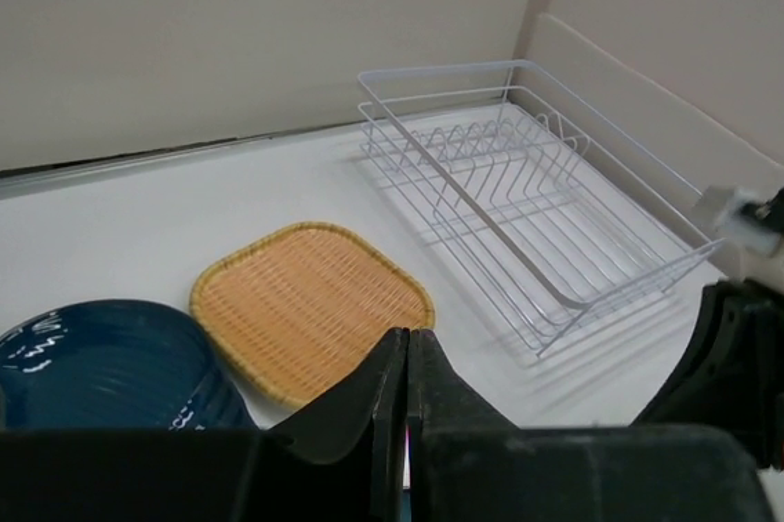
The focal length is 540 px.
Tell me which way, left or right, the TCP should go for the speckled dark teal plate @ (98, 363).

left

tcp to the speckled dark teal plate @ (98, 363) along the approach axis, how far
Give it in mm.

132 mm

